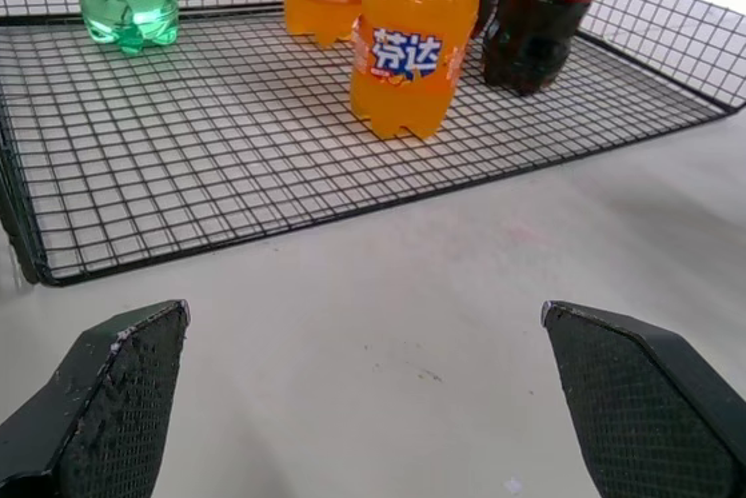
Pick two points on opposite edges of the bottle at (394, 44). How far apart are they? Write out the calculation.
Actual size ≈ 5.7 cm
Edge pixels: (356, 42), (463, 50)
Apparent size = √((463 − 356)² + (50 − 42)²) = 107 px
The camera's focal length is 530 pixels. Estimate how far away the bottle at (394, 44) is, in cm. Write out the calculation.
Depth = focal length × actual size ÷ apparent size = 530 × 5.7 ÷ 107 = 28.2 cm
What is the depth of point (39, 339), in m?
0.180
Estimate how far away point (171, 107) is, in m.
0.308
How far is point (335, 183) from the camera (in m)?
0.271
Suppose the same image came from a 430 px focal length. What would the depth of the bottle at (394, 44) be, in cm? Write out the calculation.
Depth = focal length × actual size ÷ apparent size = 430 × 5.7 ÷ 107 = 22.9 cm
